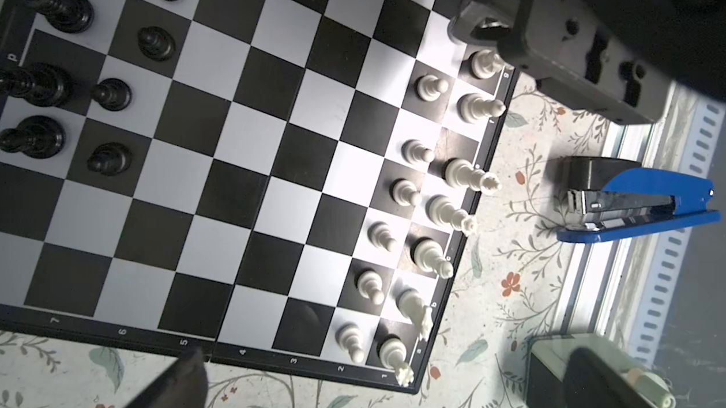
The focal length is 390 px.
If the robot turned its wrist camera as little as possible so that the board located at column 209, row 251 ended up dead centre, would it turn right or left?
left
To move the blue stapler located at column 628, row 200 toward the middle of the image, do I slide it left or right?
left
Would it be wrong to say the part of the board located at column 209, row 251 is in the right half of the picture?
yes
